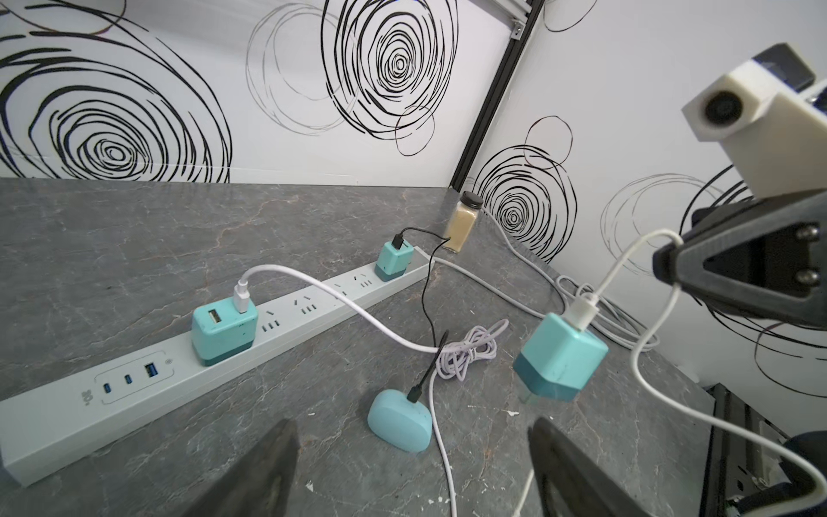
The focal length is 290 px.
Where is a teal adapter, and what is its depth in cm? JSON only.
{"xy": [222, 327], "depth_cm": 21.5}
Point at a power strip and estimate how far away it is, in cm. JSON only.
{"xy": [73, 415], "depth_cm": 18.5}
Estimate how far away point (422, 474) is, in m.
0.257
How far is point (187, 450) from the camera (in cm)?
21.5
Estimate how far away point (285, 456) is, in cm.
8.5
